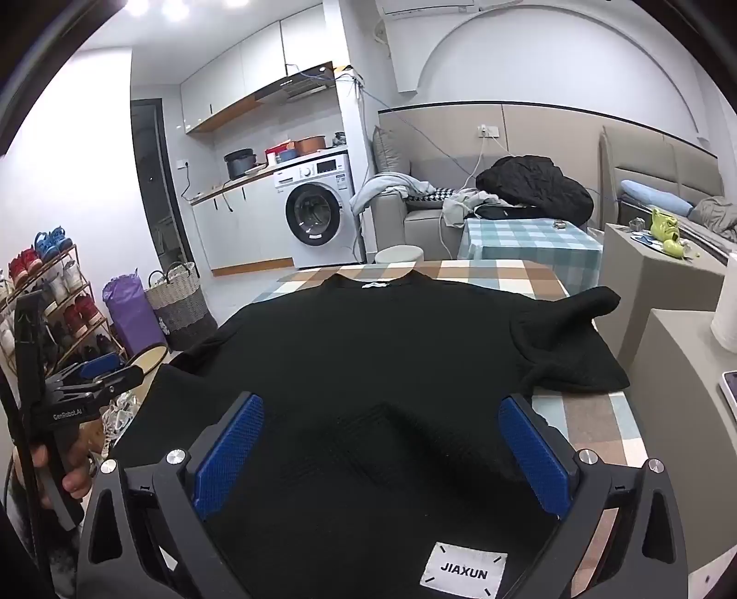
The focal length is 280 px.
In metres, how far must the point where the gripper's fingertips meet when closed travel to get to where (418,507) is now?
0.12

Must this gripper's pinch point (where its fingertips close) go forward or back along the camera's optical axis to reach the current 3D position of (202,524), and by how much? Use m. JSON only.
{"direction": "back", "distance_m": 0.087}

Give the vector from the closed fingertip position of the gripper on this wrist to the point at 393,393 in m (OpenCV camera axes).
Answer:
(0.012, 0.046, 0.174)

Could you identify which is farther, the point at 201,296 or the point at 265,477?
the point at 201,296

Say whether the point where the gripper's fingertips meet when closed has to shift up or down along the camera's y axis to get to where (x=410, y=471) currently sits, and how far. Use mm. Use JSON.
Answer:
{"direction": "down", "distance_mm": 88}

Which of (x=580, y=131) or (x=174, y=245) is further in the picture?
(x=174, y=245)

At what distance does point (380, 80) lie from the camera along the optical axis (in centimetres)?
185.8

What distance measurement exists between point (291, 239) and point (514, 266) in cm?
205.5

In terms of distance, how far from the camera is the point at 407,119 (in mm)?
2023

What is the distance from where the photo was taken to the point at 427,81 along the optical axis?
1.81 m

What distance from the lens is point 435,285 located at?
20.95 inches

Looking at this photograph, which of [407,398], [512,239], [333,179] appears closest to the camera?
[407,398]

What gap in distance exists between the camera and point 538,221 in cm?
128.1

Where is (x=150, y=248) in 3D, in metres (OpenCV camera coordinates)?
(-1.567, -0.474, 1.389)

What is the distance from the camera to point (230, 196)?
221.3 centimetres

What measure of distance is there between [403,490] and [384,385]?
0.14 metres

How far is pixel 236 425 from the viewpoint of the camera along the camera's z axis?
88 mm

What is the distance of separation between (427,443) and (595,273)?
1.12 m

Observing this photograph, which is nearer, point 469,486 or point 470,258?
point 469,486

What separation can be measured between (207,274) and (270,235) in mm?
1080

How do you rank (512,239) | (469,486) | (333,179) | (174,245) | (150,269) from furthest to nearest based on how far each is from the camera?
(174,245), (333,179), (150,269), (512,239), (469,486)

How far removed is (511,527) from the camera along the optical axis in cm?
14.5

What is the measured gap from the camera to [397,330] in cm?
41.1

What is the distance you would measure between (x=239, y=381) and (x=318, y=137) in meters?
2.25

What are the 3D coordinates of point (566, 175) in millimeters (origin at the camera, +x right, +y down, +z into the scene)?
(1648, -1266, 1863)

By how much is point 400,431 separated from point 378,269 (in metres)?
0.47

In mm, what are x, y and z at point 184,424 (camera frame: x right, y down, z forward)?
(-231, 125, 253)
